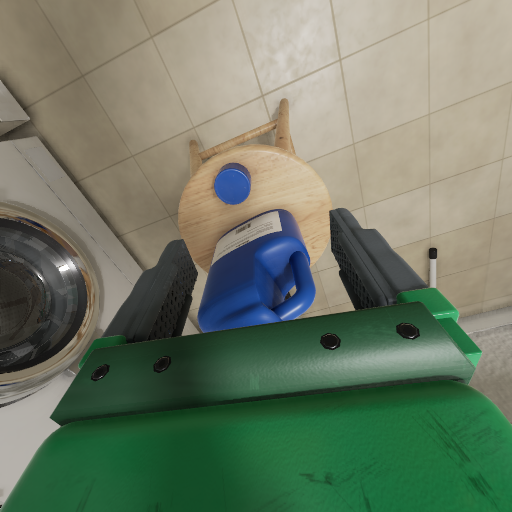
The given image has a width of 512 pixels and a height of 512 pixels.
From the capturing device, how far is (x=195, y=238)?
0.469 meters

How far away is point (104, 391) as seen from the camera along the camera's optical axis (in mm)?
60

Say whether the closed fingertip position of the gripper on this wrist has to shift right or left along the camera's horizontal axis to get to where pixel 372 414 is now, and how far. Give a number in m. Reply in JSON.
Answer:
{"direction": "right", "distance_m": 0.019}

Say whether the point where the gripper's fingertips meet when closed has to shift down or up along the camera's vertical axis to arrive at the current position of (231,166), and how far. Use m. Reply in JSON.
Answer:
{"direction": "up", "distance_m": 0.129}

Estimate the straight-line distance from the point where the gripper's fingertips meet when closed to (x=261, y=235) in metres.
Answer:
0.211

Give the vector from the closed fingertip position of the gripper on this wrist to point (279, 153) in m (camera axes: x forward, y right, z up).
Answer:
(0.235, 0.036, 0.155)

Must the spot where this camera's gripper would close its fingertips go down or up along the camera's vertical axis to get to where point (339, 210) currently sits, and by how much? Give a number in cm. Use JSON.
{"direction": "up", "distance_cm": 1.8}

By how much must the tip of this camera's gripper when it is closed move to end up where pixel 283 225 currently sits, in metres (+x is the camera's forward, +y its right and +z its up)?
(0.220, 0.040, 0.039)

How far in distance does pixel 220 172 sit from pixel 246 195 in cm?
5.2

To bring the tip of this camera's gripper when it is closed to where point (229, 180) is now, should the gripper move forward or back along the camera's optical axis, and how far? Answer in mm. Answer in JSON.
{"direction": "forward", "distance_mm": 218}

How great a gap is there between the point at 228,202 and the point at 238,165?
0.060 metres

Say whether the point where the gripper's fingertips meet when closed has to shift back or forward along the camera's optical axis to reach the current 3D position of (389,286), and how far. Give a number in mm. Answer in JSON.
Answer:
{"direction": "back", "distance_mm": 70}

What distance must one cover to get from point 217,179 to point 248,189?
4.9cm

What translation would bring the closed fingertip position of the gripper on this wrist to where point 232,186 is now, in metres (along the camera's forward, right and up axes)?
(0.223, -0.038, 0.100)

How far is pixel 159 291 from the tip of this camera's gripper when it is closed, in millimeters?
67

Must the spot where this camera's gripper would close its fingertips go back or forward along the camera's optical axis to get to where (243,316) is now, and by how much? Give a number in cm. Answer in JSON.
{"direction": "forward", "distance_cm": 10.8}

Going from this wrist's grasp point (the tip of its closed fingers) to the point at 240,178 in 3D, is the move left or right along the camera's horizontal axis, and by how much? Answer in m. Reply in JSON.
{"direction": "left", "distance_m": 0.025}

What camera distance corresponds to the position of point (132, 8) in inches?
24.47

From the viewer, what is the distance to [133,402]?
0.056 m

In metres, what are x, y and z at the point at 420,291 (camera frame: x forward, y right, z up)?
(0.076, 0.051, -0.011)
